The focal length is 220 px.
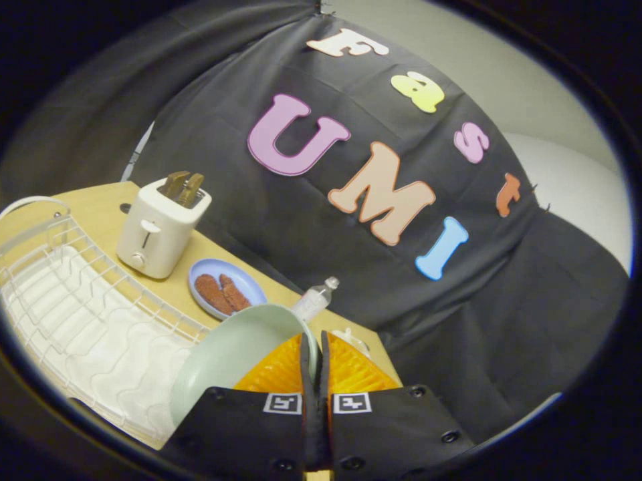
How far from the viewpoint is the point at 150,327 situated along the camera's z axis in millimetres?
249

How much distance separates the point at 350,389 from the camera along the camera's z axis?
0.233 feet

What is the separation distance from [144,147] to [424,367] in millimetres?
1859

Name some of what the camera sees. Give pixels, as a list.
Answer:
- dish rack (85,314)

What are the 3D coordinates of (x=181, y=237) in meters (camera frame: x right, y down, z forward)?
(-0.268, -0.009, 0.362)

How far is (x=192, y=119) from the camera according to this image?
0.625m

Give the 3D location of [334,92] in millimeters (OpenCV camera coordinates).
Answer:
(58, -664, 663)

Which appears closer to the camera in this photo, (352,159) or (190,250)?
(190,250)

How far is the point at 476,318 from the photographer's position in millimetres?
894

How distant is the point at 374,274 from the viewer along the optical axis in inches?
34.52

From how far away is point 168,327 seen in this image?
280 mm

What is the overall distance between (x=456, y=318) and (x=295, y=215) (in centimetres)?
105.8

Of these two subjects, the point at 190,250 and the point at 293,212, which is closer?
the point at 190,250

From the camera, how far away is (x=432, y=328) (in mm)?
991

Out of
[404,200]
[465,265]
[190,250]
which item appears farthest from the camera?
[465,265]

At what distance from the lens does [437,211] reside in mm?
844

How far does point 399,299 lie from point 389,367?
1.184 feet

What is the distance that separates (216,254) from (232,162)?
1.257 ft
